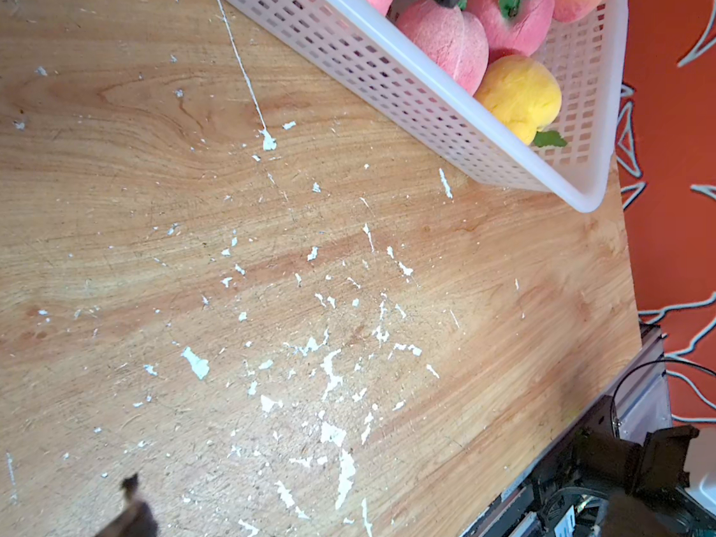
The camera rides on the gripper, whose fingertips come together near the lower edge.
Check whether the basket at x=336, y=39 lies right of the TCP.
no

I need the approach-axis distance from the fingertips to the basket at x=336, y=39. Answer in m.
0.218 metres

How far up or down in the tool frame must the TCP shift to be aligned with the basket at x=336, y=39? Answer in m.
up: 0.093 metres

